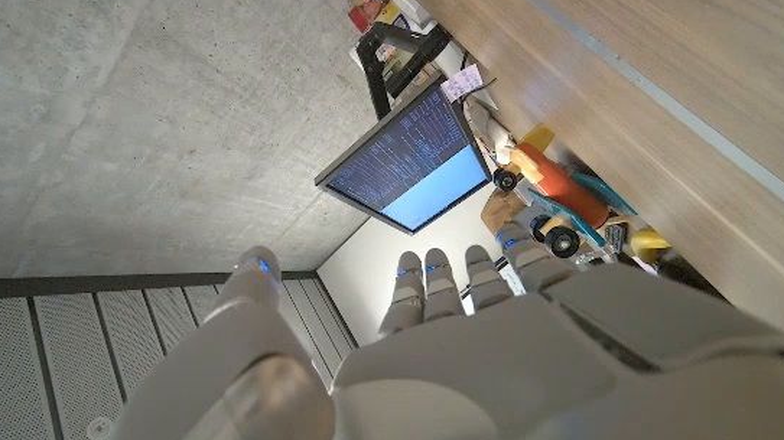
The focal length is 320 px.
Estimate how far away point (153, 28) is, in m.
0.883
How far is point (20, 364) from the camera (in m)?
1.050
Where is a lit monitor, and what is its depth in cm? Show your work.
Pixel: (417, 156)
Edge pixels: (352, 204), (467, 126)
Size in pixels = sqrt((467 - 352)**2 + (204 - 126)**2) = 139 px
Real size ~ 35.8 cm
Depth = focal length * real size / size in pixels = 320 * 35.8 / 139 = 82.4 cm
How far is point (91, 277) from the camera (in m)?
1.393
